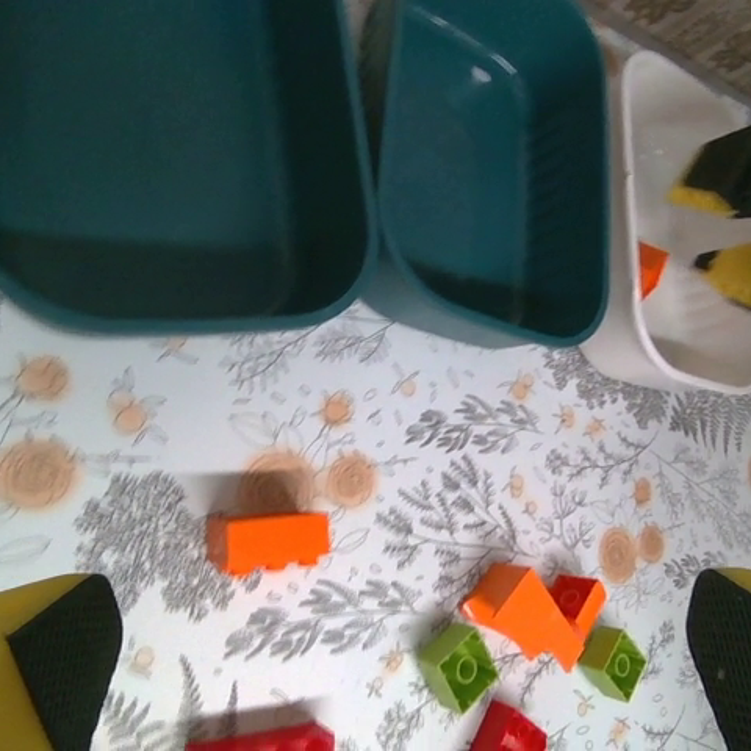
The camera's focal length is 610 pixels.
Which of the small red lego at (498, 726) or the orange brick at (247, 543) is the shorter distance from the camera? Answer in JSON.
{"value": "orange brick"}
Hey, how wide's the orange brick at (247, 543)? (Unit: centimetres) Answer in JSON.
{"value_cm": 2.2}
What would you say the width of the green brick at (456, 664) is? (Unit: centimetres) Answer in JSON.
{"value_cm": 3.5}
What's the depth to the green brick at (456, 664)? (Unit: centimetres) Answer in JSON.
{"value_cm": 31.7}
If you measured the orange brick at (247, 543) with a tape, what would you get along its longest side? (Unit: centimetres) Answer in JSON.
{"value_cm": 5.4}
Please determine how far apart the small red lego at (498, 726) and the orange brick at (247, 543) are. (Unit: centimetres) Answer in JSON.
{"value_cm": 18.9}
